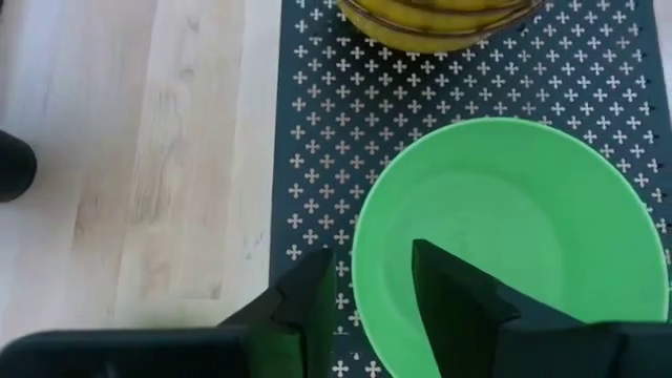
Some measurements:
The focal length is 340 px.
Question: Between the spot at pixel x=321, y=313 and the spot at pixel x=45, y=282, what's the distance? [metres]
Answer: About 0.359 m.

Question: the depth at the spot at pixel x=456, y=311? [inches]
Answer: I'd estimate 2.8 in.

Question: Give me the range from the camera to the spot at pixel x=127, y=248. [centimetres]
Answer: The depth is 31.7 cm.

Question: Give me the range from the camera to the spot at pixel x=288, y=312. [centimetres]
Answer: It's 6.1 cm away.

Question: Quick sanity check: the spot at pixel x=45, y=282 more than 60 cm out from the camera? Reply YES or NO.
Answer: NO

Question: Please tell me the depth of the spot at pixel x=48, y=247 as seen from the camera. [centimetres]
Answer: The depth is 31.6 cm.

